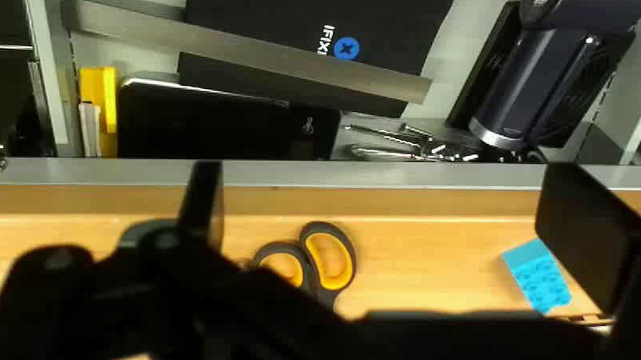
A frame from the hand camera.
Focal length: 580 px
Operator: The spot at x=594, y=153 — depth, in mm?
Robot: Roughly 620 mm from the viewpoint.
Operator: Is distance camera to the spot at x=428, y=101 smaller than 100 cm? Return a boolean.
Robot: true
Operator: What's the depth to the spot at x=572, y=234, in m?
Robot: I'd say 0.150 m.
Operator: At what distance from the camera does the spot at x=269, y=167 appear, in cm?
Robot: I'd estimate 49.5 cm.
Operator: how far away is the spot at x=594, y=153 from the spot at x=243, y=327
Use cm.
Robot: Just about 60.9 cm.
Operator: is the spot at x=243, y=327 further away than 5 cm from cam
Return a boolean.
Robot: true
